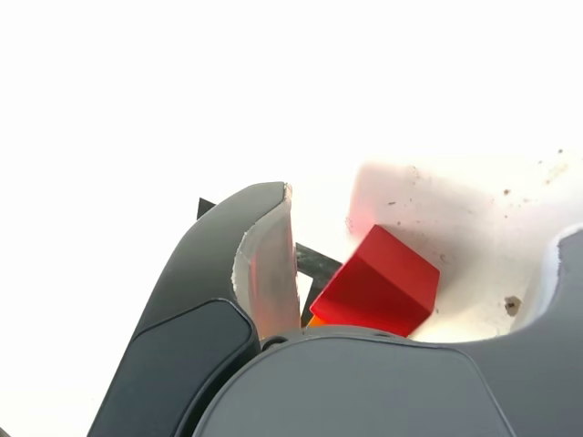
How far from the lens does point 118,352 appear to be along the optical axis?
343 millimetres

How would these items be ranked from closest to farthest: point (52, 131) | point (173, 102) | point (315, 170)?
point (315, 170) → point (173, 102) → point (52, 131)

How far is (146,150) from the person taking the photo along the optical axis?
24.2 cm

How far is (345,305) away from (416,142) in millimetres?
82

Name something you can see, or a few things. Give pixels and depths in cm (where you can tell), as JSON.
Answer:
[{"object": "red cube", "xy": [378, 283], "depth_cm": 15.1}, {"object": "yellow cube", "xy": [315, 320]}]

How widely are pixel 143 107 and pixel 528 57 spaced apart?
8.29 inches

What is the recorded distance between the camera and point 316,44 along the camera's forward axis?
0.558 ft

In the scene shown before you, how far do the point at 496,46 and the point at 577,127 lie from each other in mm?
44

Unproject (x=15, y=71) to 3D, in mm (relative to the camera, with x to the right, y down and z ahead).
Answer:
(-217, -117, 279)

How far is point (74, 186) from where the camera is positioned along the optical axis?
0.953 feet

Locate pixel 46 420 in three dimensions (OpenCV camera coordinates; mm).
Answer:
(-334, 278, 487)

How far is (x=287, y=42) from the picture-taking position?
0.577ft

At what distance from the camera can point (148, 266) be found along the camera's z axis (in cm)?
28.0

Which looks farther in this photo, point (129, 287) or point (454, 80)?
point (129, 287)

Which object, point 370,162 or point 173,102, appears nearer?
point 370,162

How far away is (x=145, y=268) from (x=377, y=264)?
0.656 feet

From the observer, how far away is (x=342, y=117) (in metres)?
0.176

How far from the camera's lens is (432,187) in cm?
16.7
